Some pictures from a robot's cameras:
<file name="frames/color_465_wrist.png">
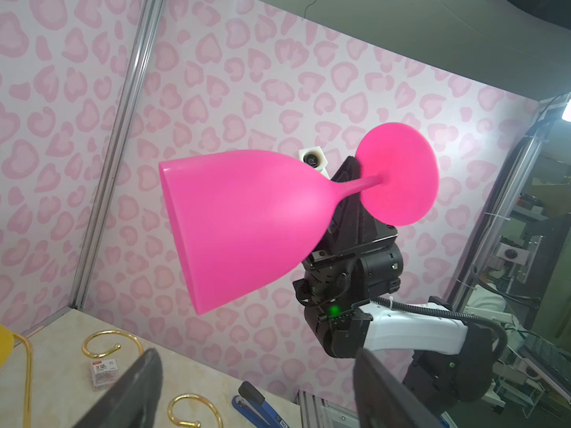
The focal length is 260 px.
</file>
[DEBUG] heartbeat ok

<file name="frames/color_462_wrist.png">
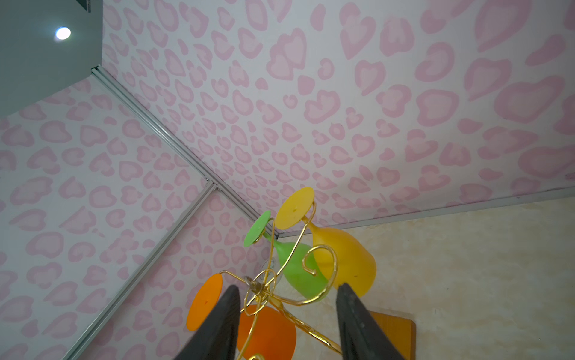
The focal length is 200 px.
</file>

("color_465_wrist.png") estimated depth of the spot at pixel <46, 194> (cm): 52.6
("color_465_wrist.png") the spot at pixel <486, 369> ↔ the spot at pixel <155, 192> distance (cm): 78.1
